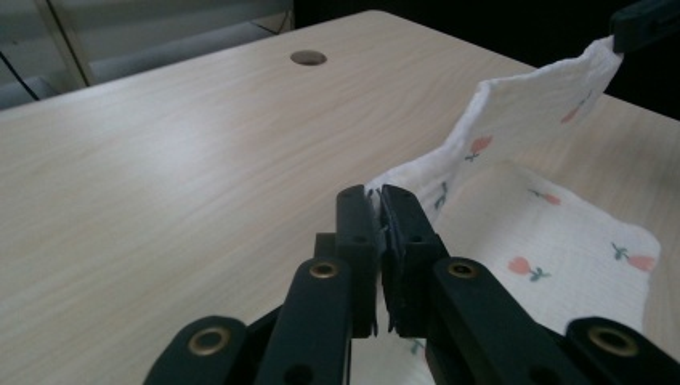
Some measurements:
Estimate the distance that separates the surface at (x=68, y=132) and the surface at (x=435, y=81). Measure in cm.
41

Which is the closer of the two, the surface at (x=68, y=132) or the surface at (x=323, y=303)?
surface at (x=323, y=303)

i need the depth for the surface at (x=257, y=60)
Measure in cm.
45

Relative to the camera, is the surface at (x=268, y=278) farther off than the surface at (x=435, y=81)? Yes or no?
No.

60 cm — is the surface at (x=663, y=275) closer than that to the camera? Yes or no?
Yes.

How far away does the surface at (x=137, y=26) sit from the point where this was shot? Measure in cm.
128

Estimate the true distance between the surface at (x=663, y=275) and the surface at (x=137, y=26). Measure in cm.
158

